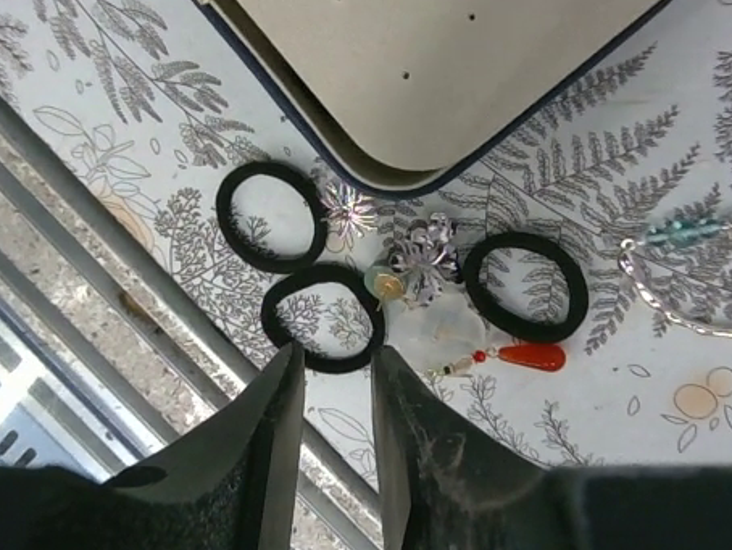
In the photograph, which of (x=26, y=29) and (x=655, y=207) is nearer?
(x=655, y=207)

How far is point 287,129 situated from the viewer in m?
0.205

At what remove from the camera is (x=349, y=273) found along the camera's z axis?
212 millimetres

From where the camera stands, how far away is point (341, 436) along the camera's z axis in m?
0.232

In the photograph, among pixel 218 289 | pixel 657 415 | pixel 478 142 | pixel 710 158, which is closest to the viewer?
pixel 478 142

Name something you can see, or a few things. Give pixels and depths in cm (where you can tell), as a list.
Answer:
- red drop [529, 357]: 20.1 cm
- clear beaded hoop [723, 297]
- metal rail [15, 275]: 24.5 cm

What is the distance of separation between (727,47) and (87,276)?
22.3 cm

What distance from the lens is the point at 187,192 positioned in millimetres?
219

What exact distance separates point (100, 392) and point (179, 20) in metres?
0.147

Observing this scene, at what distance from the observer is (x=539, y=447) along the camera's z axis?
216mm

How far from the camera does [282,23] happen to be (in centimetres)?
16.2

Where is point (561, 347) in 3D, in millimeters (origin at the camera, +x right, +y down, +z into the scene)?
(63, 23, 204)

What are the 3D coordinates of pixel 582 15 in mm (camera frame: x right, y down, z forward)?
(50, -59, 146)

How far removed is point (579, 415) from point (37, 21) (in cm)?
22.8

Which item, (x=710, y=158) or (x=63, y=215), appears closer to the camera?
(x=710, y=158)

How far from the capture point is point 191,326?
23.4 cm

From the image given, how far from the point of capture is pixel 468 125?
16.0 centimetres

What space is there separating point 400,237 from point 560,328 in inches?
2.26
